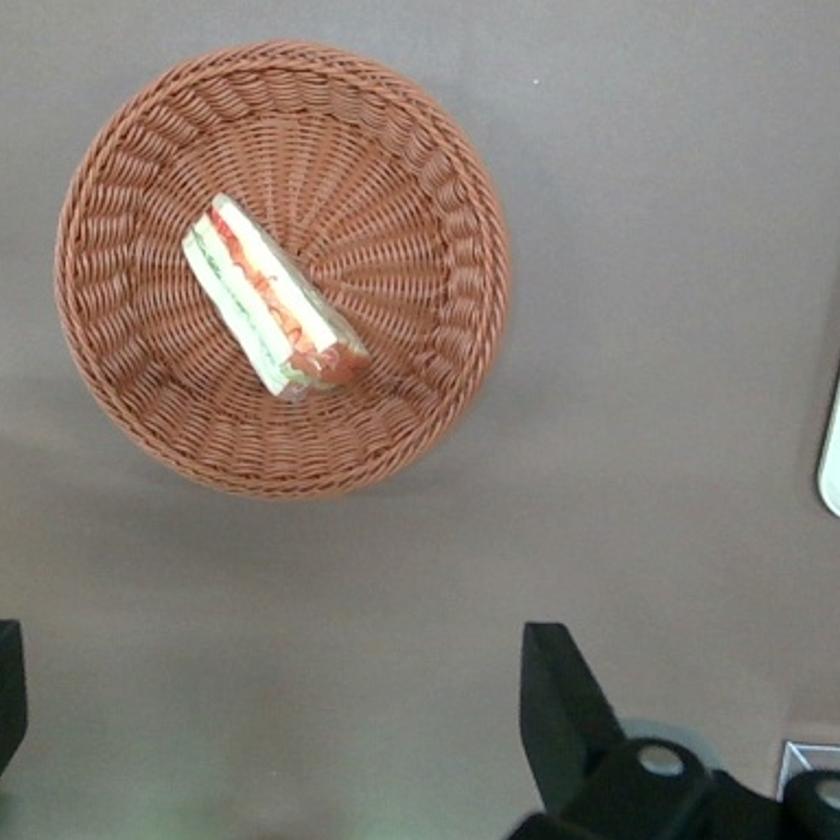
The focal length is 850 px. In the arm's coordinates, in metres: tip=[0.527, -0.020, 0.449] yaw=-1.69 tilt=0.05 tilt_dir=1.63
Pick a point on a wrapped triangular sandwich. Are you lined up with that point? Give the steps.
Wrapped triangular sandwich: at (274, 296)
Where the gripper would land: (344, 356)
Offset right in the picture ≈ -0.041 m
Offset up in the picture ≈ 0.032 m
Picture right, in the arm's axes = (cos(yaw), sin(yaw)) = (cos(-1.69), sin(-1.69)) = (-0.119, -0.993)
Picture up, in the arm's axes = (-sin(yaw), cos(yaw)) = (0.993, -0.119)
Move = offset right × picture right + offset up × picture up = -0.041 × (-0.119, -0.993) + 0.032 × (0.993, -0.119) = (0.037, 0.037) m
Target = tip + move = (0.527, -0.020) + (0.037, 0.037) = (0.564, 0.017) m
Distance to move = √(0.037² + 0.037²) = 0.052 m
Lined up (within 0.02 m)? 0.052 ≥ 0.02, so no
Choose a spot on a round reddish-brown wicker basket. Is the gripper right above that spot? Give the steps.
Round reddish-brown wicker basket: at (123, 355)
Where the gripper would land: (344, 356)
Offset right in the picture ≈ -0.154 m
Offset up in the picture ≈ -0.013 m
Picture right, in the arm's axes = (cos(yaw), sin(yaw)) = (cos(-1.69), sin(-1.69)) = (-0.119, -0.993)
Picture up, in the arm's axes = (-sin(yaw), cos(yaw)) = (0.993, -0.119)
Move = offset right × picture right + offset up × picture up = -0.154 × (-0.119, -0.993) + (-0.013) × (0.993, -0.119) = (0.005, 0.154) m
Target = tip + move = (0.527, -0.020) + (0.005, 0.154) = (0.532, 0.134) m
Distance to move = √(0.005² + 0.154²) = 0.154 m
Lined up (within 0.02 m)? 0.154 ≥ 0.02, so no
